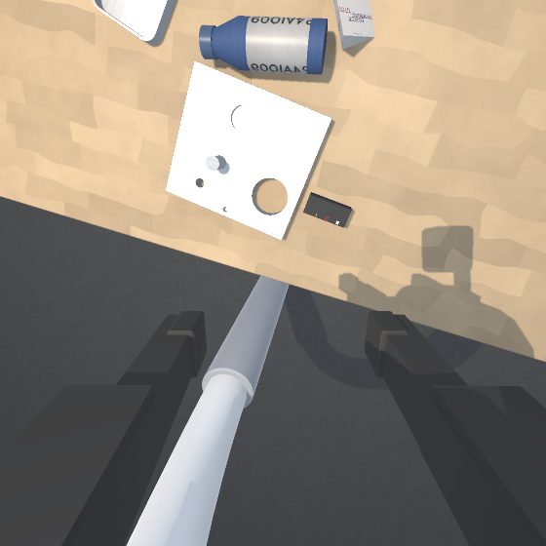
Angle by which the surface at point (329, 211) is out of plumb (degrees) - 90 degrees
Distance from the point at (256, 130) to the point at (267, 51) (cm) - 7.9 cm
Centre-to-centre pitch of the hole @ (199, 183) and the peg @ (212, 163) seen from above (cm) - 3.8 cm
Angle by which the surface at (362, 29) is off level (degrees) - 54 degrees
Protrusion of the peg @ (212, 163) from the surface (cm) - 2.6 cm
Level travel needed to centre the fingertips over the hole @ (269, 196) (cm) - 6.2 cm
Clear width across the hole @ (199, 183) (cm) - 1.2 cm
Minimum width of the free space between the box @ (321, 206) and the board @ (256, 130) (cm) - 1.1 cm
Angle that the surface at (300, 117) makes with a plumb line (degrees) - 90 degrees
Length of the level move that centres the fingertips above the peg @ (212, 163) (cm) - 13.5 cm
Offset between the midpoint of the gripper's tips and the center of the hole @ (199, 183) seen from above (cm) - 15.5 cm
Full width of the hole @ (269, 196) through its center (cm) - 4.7 cm
